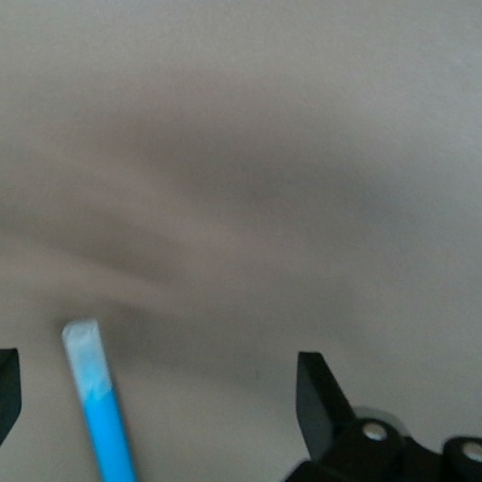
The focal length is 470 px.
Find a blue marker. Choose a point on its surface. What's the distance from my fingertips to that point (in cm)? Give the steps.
Where the fingertips would meet: at (164, 363), depth ~ 16.4 cm
Blue marker: at (100, 397), depth ~ 21.6 cm
Ahead = object depth - fingertip depth = 21.6 - 16.4 = 5.2 cm
Right of the fingertips ~ -3.3 cm
Down from the fingertips ~ 3.5 cm
Straight-line distance = sqrt(ahead**2 + right**2 + down**2) = sqrt(5.2**2 + (-3.3)**2 + 3.5**2) = 7.1 cm
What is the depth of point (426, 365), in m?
0.224
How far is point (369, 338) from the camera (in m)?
0.218
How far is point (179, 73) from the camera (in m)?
0.175
